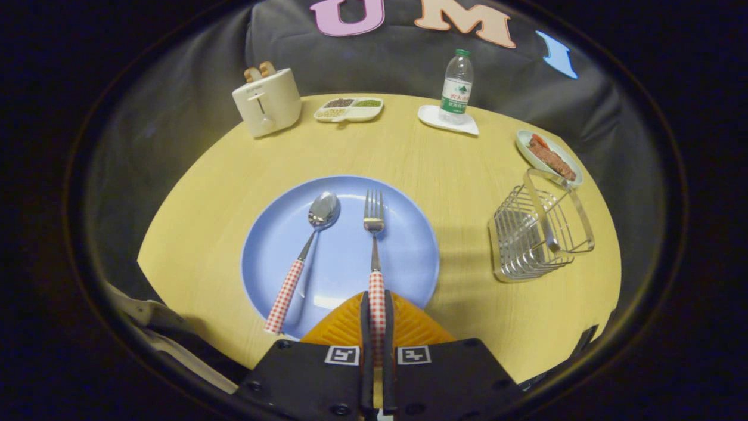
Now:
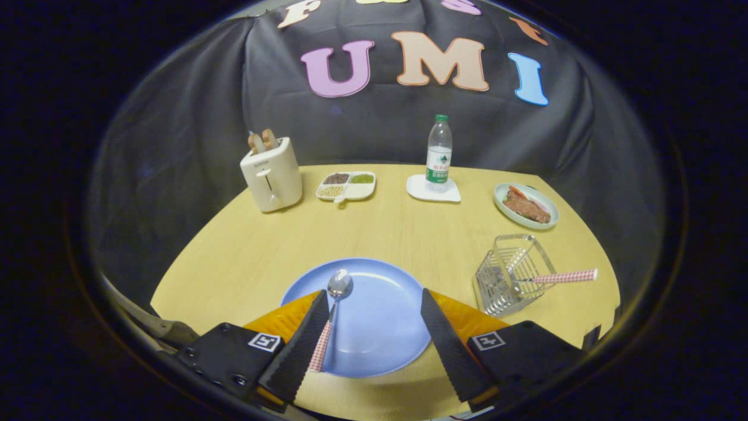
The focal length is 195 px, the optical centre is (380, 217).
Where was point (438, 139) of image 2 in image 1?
[458, 71]
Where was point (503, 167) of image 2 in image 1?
[526, 119]
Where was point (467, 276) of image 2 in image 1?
[482, 214]
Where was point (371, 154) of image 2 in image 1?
[382, 84]
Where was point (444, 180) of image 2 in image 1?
[461, 112]
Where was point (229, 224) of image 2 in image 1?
[219, 156]
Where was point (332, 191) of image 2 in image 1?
[332, 112]
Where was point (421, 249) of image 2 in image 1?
[429, 176]
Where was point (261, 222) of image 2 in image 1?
[251, 147]
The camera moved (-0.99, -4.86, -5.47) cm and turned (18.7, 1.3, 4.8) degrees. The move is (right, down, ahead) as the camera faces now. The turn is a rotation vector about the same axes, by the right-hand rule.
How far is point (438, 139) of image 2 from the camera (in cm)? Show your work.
In image 1: (458, 71)
Lens distortion: too large to triangulate
Estimated depth ~ 41.1 cm
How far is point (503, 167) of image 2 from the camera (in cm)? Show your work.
In image 1: (526, 119)
Lens distortion: too large to triangulate
Estimated depth ~ 64.0 cm
